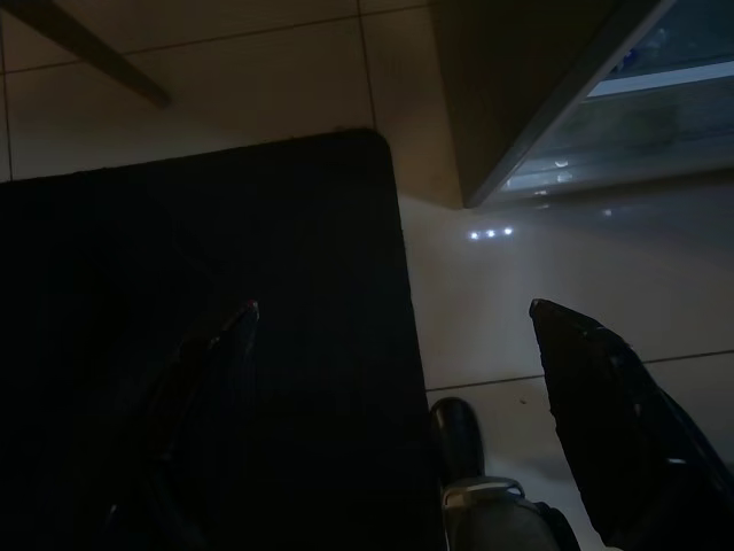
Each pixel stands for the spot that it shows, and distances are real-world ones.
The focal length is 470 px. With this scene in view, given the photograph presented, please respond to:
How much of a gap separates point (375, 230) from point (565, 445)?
1.884 feet

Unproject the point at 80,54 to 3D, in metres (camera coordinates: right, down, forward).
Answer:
(-0.352, -0.266, 0.563)

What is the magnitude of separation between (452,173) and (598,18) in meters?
0.426

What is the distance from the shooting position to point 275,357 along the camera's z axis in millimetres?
636

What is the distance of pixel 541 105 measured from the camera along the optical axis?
0.321m

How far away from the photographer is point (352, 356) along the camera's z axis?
634 mm

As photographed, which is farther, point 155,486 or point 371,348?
point 371,348

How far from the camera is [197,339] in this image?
3.38 inches

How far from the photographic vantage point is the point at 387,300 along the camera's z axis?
64.4 cm

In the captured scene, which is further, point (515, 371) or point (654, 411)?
point (515, 371)

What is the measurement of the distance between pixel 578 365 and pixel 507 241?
58.1cm

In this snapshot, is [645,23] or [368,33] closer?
[645,23]

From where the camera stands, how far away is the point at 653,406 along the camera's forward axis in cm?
7.2

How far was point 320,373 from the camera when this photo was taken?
631 millimetres

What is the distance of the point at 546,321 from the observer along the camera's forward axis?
104 mm

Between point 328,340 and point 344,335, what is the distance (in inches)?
0.90

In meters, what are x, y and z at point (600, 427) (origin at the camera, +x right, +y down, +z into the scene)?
(0.040, 0.027, 0.080)
